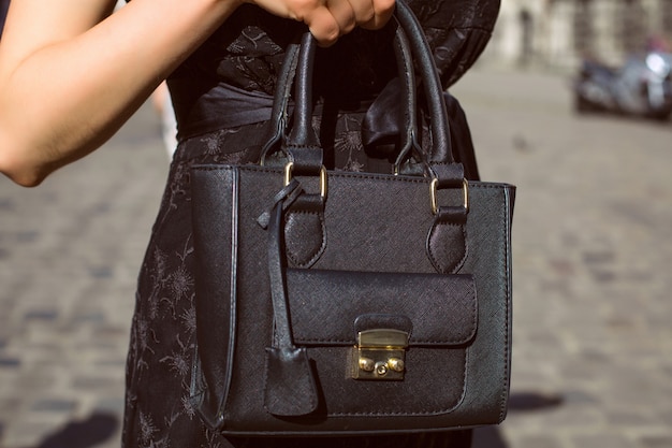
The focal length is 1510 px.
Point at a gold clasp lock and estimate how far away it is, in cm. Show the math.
Position in the image: (380, 355)
Edge pixels: (352, 372), (407, 337)
Size in the image = sqrt((407 - 352)**2 + (372 - 337)**2) = 65 px
Real size ~ 4.9 cm
Distance from the camera = focal length * real size / size in the image = 1510 * 4.9 / 65 = 113.8 cm
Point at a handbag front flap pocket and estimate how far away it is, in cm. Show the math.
Position in the image: (383, 337)
Edge pixels: (291, 316), (465, 357)
Size in the image = sqrt((465 - 291)**2 + (357 - 316)**2) = 179 px
Real size ~ 13.6 cm
Distance from the camera = focal length * real size / size in the image = 1510 * 13.6 / 179 = 114.7 cm
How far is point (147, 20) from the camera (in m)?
1.135
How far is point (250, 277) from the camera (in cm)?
112.7
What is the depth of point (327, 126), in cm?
123.9
